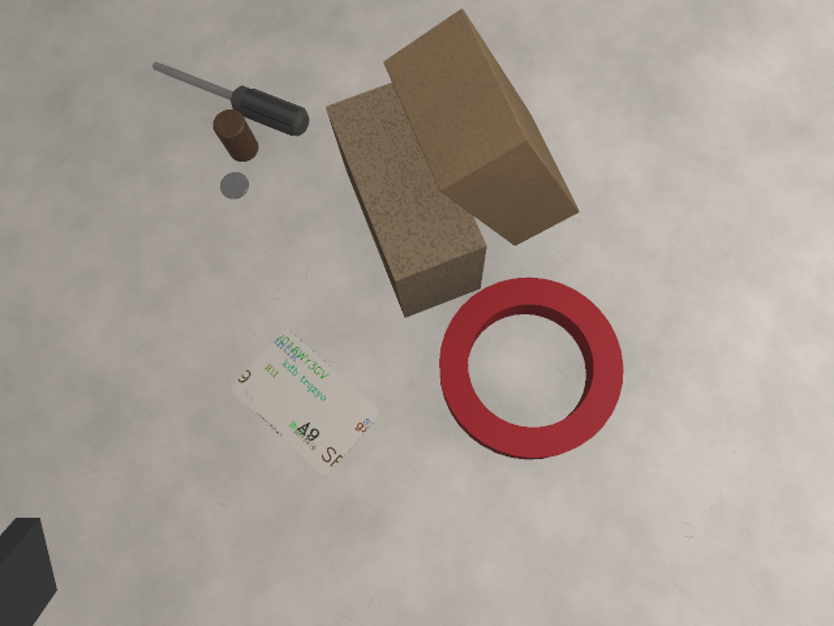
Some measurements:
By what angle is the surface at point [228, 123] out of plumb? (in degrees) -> 90°
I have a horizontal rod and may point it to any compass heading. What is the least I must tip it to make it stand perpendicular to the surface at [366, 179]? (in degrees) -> 90°
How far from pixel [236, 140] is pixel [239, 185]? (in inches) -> 1.4 in
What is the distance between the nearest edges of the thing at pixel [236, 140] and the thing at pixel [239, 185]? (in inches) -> 0.3 in
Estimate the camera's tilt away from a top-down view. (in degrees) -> 16°
